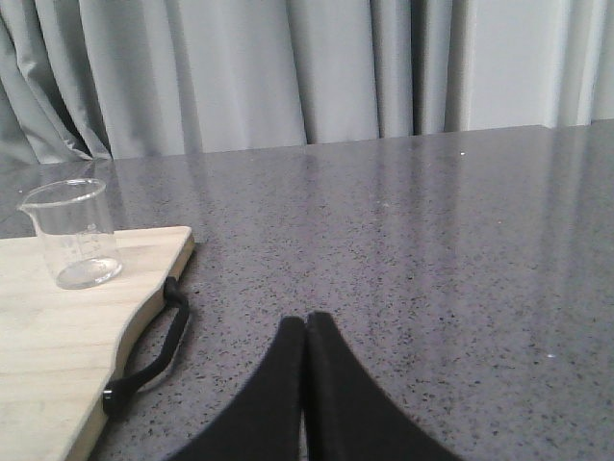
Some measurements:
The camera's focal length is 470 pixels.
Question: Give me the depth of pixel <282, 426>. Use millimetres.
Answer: 70 millimetres

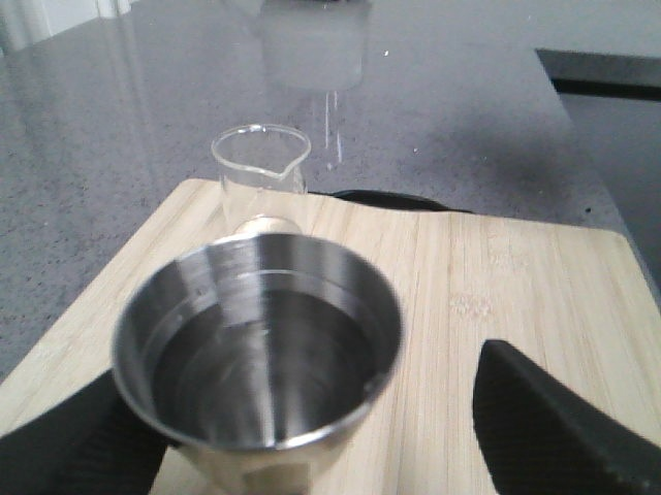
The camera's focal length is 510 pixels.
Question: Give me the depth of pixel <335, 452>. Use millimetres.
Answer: 96 millimetres

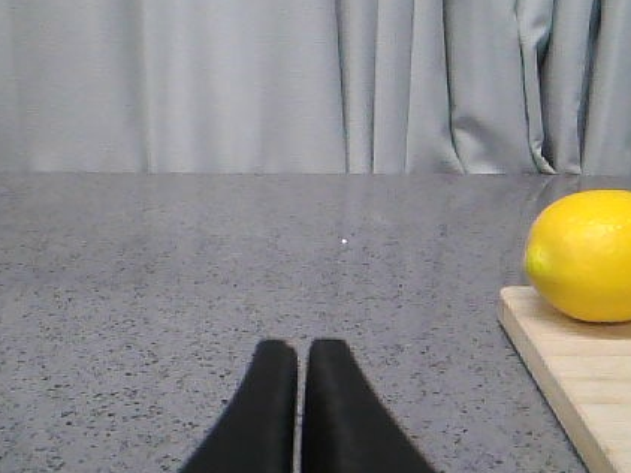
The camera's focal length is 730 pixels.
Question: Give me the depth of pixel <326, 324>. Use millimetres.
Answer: 413 millimetres

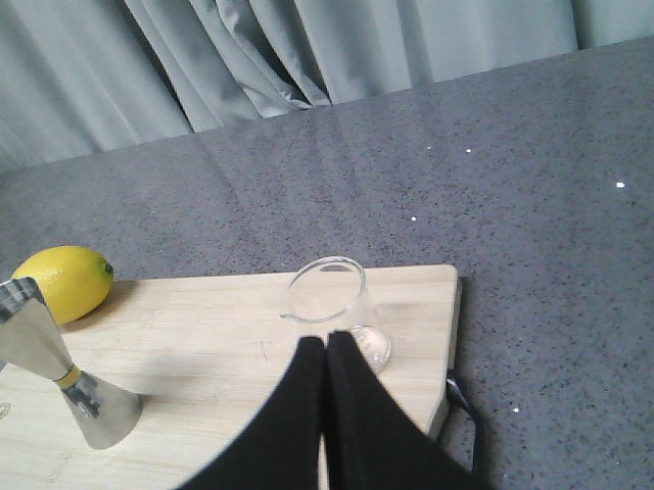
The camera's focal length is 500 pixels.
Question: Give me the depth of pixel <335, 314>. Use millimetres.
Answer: 261 millimetres

